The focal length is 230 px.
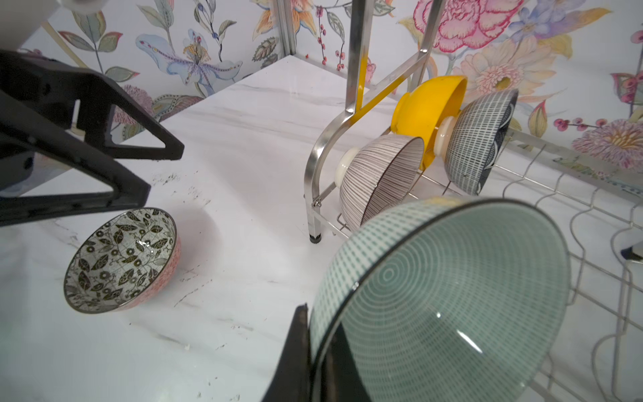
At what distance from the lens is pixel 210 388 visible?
0.227m

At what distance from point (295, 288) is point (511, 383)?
0.210 metres

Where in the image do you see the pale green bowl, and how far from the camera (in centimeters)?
[442, 306], 12.7 centimeters

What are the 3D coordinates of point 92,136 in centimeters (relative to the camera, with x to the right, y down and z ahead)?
(-18.6, -4.2, 18.9)

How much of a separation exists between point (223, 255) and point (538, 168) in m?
0.504

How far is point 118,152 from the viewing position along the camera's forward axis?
19.9cm

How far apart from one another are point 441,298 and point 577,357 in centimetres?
23.3

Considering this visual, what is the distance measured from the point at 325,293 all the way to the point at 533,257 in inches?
3.64

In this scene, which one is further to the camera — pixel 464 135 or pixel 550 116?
pixel 550 116

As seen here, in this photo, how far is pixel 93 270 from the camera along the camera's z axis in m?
0.269

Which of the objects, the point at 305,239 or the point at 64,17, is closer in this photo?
the point at 305,239

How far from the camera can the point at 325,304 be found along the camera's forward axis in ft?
0.228

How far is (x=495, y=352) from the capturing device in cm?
11.1

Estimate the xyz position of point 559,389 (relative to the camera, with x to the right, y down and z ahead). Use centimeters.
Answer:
(23.0, 17.4, 21.0)

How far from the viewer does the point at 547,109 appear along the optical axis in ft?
1.209

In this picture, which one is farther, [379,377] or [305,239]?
[305,239]

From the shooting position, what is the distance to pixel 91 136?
189mm

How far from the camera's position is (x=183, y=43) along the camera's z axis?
20.44 inches
